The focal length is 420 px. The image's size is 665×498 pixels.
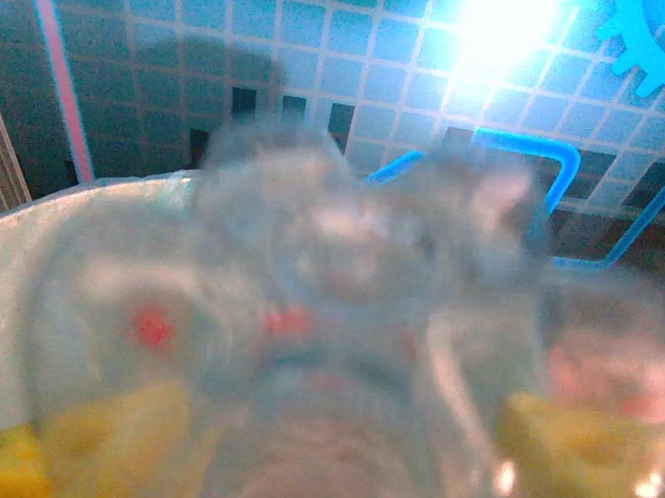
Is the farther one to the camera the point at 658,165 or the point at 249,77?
the point at 658,165

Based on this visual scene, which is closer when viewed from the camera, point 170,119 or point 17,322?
point 17,322

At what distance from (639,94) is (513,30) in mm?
136

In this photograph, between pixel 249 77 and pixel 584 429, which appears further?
pixel 249 77

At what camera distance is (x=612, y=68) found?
1.151 ft

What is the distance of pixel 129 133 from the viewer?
377 mm

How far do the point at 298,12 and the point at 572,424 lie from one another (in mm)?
331

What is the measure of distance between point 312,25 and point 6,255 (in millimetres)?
259

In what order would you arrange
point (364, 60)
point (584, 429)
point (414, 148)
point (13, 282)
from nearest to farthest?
point (584, 429) < point (13, 282) < point (364, 60) < point (414, 148)

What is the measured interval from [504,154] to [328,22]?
8.04 inches

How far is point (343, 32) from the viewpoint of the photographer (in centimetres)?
32.8

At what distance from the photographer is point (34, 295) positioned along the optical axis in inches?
7.78

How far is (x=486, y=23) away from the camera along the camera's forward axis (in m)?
0.326

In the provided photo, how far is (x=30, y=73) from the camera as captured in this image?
1.112ft

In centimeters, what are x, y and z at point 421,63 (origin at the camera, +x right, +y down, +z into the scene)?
(7.3, -15.3, 34.5)

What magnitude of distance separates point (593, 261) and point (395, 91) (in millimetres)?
329

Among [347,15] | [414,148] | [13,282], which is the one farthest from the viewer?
[414,148]

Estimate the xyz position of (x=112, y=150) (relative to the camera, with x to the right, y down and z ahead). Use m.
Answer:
(-0.206, -0.092, 0.387)

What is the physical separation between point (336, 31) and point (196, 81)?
0.403 feet

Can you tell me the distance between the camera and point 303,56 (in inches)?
13.34

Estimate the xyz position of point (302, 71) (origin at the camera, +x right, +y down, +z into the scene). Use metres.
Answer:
(-0.025, -0.147, 0.346)

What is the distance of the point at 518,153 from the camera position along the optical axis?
0.402 metres

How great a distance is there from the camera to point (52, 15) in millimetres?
312
